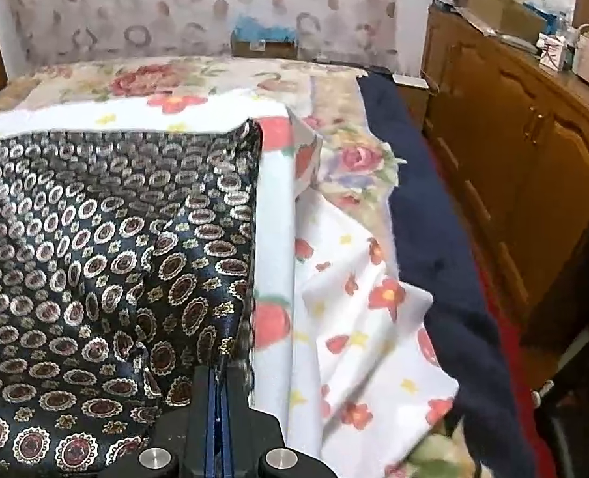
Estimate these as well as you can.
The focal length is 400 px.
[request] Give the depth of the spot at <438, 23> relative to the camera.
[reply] The distance between the lens and the spot at <438, 23> is 168.7 cm.
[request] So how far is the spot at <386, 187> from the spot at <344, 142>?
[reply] The Euclidean distance from the spot at <386, 187> to the spot at <344, 142> measures 19.5 cm.
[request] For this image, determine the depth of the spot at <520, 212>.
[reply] From where the picture was taken, the spot at <520, 212> is about 118.3 cm away.
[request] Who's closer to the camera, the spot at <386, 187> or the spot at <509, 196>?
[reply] Measured from the camera, the closer of the spot at <386, 187> and the spot at <509, 196> is the spot at <386, 187>.
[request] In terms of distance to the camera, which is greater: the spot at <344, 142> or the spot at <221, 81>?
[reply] Of the spot at <344, 142> and the spot at <221, 81>, the more distant from the viewpoint is the spot at <221, 81>.
